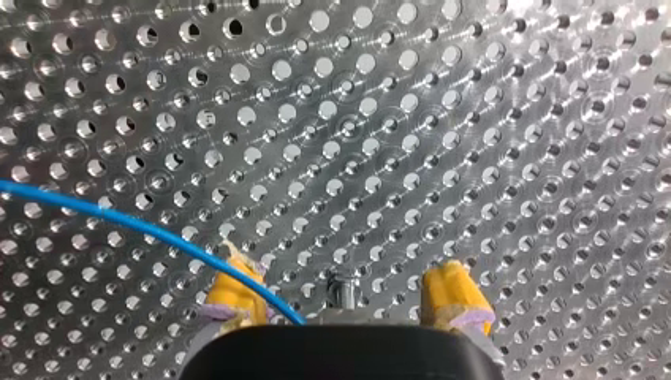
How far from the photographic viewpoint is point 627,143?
0.782 feet

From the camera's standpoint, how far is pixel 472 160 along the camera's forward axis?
243 mm

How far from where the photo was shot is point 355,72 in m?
0.227

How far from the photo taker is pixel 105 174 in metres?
0.246

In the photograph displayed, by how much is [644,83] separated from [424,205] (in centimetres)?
11.9

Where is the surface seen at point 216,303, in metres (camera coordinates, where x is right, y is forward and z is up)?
(-0.029, 0.113, -0.024)

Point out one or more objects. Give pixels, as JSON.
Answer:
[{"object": "blue cable", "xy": [119, 216]}]

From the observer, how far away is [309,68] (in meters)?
0.227

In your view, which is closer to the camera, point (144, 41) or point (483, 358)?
point (483, 358)

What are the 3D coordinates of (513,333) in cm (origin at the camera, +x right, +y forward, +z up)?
(10.3, 27.9, -7.6)

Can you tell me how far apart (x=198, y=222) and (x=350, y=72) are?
11.2cm

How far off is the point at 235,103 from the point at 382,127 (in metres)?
0.073

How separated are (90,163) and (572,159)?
245 millimetres

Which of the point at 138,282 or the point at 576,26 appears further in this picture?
the point at 138,282

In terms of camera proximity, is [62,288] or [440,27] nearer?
[440,27]

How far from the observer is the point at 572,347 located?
28.3 centimetres

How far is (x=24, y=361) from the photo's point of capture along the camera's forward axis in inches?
11.35

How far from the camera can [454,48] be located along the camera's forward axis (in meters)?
0.223
